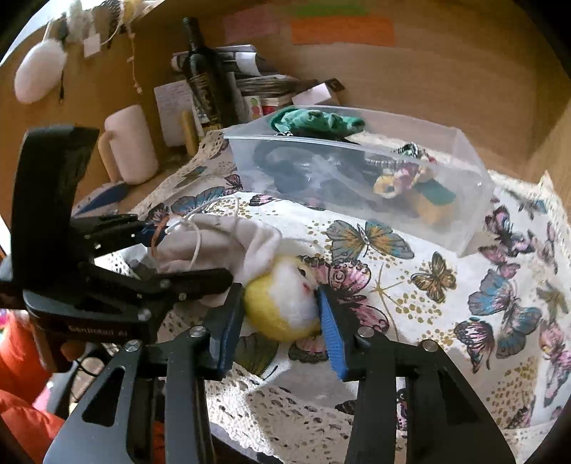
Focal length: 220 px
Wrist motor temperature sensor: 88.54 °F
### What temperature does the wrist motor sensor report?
88.54 °F

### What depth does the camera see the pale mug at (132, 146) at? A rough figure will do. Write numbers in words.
thirty-one centimetres

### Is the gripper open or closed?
Partly open

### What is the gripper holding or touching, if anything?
A yellow and white fluffy object

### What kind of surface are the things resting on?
A table with a butterfly-patterned cloth

